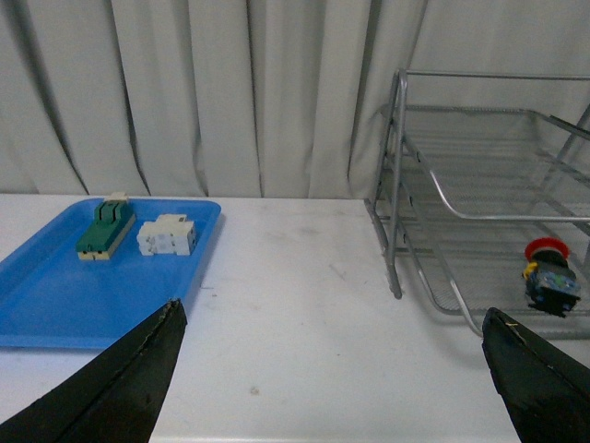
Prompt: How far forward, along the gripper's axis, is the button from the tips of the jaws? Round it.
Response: Looks like 0.23 m.

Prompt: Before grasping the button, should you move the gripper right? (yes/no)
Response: Yes.

